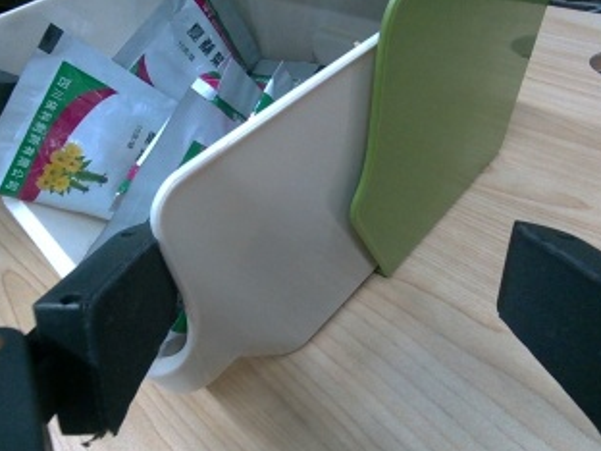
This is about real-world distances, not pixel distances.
what is distance between pixel (87, 371) and pixel (561, 291) 8.3 cm
Of pixel (494, 428) and pixel (561, 291), which lies nearer to the camera? pixel (561, 291)
how far away is pixel (447, 255) from pixel (461, 336) 4.3 cm
depth of pixel (41, 93) 15.8 cm
Quick one: depth of pixel (87, 371)? 6.3 cm
Give an estimate of the distance between pixel (494, 428) and pixel (162, 382). 11.6 cm
Which lies at a shorter distance from the camera: pixel (162, 382) or pixel (461, 336)? pixel (162, 382)
Please tell me the depth of pixel (447, 255) as seen from the camera. 20.2 cm
